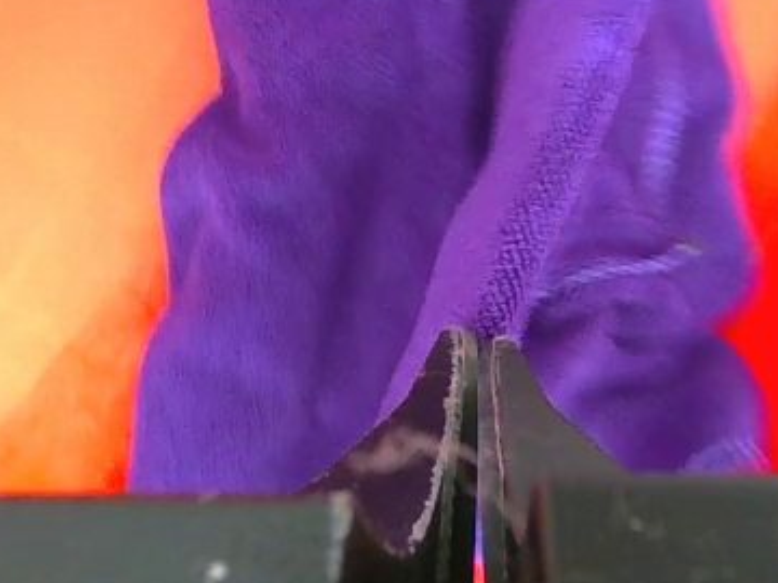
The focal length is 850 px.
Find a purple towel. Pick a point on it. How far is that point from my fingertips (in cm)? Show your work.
Where the fingertips would meet: at (477, 361), depth ≈ 14.9 cm
Purple towel: at (463, 128), depth ≈ 20.2 cm
Forward = object depth - fingertip depth = 20.2 - 14.9 = 5.3 cm
Right of the fingertips ≈ -0.5 cm
Down from the fingertips ≈ -4.9 cm
Distance = √(forward² + right² + down²) = √(5.3² + (-0.5)² + (-4.9)²) = 7.2 cm
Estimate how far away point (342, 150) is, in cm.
19.2
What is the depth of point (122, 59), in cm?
21.8
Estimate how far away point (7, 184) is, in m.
0.215
